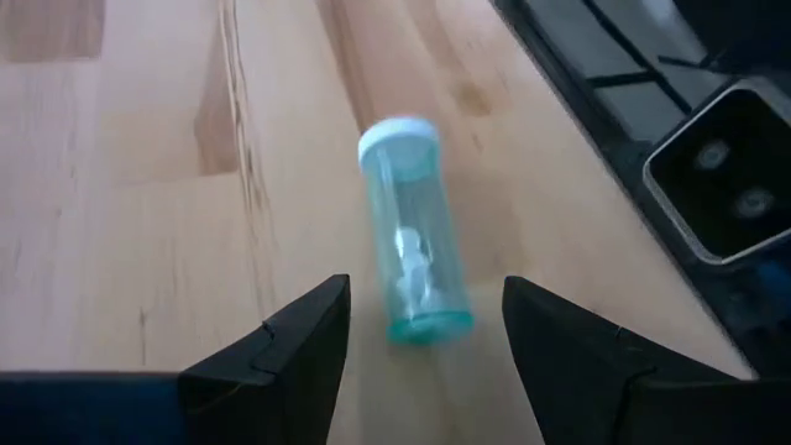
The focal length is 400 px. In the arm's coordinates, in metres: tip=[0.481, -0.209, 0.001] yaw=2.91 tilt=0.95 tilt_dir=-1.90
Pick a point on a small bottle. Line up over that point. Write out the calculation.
Small bottle: at (427, 302)
Going straight down, the gripper lands at: (435, 295)
Error right in the picture ≈ -0.002 m
Error up in the picture ≈ -0.003 m
Picture right, in the arm's axes = (cos(yaw), sin(yaw)) = (cos(2.91), sin(2.91)) = (-0.973, 0.230)
Picture up, in the arm's axes = (-sin(yaw), cos(yaw)) = (-0.230, -0.973)
Move = error right × picture right + error up × picture up = -0.002 × (-0.973, 0.230) + (-0.003) × (-0.230, -0.973) = (0.003, 0.002) m
Target = tip + move = (0.481, -0.209) + (0.003, 0.002) = (0.484, -0.207) m
Length of the move = √(0.003² + 0.002²) = 0.004 m
Lined up to begin with (within 0.02 m)? 0.004 < 0.02, so yes
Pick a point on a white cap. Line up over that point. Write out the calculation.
White cap: at (408, 127)
Going straight down, the gripper lands at: (435, 295)
Error right in the picture ≈ -0.009 m
Error up in the picture ≈ 0.046 m
Picture right, in the arm's axes = (cos(yaw), sin(yaw)) = (cos(2.91), sin(2.91)) = (-0.973, 0.230)
Picture up, in the arm's axes = (-sin(yaw), cos(yaw)) = (-0.230, -0.973)
Move = error right × picture right + error up × picture up = -0.009 × (-0.973, 0.230) + 0.046 × (-0.230, -0.973) = (-0.002, -0.047) m
Target = tip + move = (0.481, -0.209) + (-0.002, -0.047) = (0.479, -0.256) m
Length of the move = √((-0.002)² + (-0.047)²) = 0.047 m
Lined up to begin with (within 0.02 m)? 0.047 ≥ 0.02, so no
